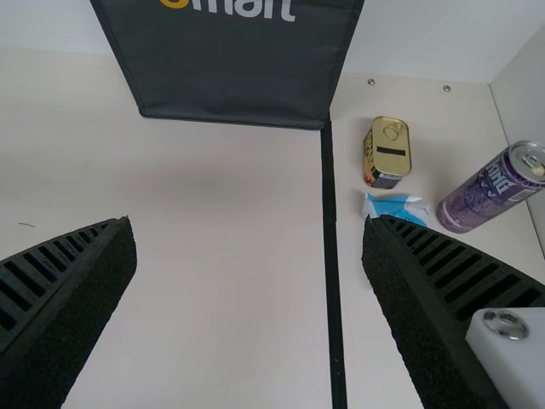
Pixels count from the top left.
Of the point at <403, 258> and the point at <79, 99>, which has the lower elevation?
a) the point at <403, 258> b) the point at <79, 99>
b)
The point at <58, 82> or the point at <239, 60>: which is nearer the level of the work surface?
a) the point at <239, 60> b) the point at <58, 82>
b)
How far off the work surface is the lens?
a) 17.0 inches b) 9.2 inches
a)
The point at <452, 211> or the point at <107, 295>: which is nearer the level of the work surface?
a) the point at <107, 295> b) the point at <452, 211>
b)
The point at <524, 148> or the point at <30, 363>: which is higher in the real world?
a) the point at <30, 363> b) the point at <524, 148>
a)
